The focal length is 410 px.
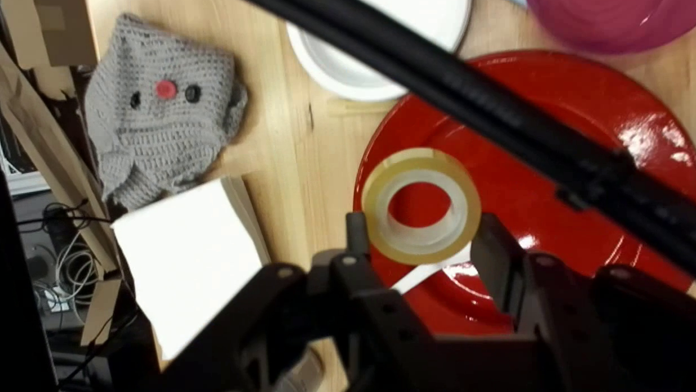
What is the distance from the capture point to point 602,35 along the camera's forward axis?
30.3 cm

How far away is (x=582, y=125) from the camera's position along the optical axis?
12.31 inches

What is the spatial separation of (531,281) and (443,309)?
0.28 metres

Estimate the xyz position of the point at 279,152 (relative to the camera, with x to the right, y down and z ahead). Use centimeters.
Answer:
(-7.0, -4.4, 42.2)

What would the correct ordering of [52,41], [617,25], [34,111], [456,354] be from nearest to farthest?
[456,354]
[617,25]
[52,41]
[34,111]

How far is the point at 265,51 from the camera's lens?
404mm

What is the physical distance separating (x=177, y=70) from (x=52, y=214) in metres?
1.98

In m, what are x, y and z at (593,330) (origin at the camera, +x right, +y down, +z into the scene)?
(0.052, 0.029, 0.088)

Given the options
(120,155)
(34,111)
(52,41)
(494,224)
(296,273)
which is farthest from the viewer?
(34,111)

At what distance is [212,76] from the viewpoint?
0.40 meters

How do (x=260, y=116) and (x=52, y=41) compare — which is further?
(x=52, y=41)

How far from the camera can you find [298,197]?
42.5 centimetres

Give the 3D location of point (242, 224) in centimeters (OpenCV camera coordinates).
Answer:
(-10.5, 2.8, 40.9)

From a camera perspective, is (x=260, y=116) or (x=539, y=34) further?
(x=260, y=116)

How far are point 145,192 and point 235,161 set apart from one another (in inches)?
4.46

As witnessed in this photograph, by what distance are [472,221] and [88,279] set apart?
219.3 cm

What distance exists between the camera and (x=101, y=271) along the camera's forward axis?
1.90m

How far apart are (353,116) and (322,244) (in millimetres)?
134

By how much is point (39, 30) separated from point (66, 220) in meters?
0.84

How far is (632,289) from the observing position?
11.0 centimetres

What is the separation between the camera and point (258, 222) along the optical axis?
0.45 meters

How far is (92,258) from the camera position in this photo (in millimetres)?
1920

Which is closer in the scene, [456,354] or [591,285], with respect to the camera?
[456,354]
